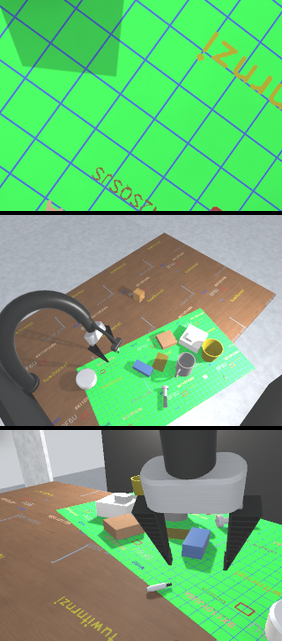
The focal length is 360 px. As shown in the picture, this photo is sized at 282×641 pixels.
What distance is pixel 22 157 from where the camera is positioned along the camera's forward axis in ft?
0.505

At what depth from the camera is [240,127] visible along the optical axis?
17.1 centimetres

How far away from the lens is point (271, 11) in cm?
17.6

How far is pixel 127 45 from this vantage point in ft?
0.538

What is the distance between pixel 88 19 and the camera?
16.1 cm

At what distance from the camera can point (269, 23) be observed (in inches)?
6.91
